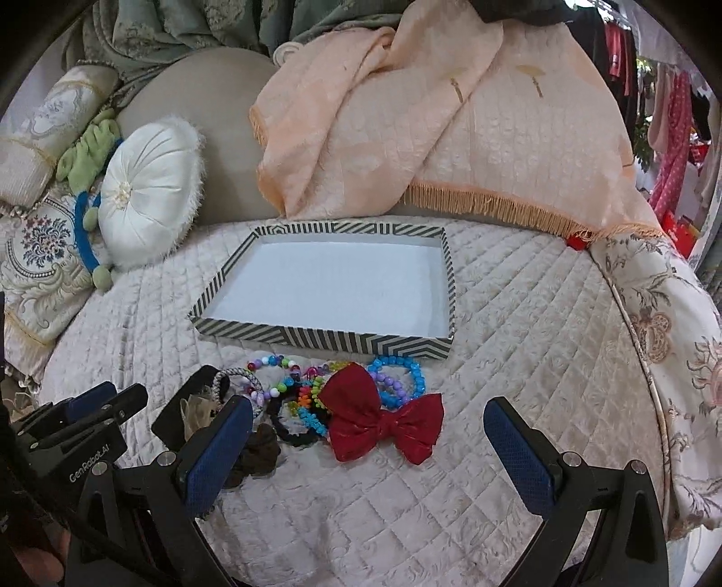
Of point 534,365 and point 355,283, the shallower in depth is point 534,365.
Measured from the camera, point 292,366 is 287 mm away.
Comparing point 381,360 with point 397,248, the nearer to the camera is point 381,360.
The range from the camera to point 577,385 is 241 mm.
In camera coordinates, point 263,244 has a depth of 475 mm.
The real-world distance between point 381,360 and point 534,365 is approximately 175 mm.
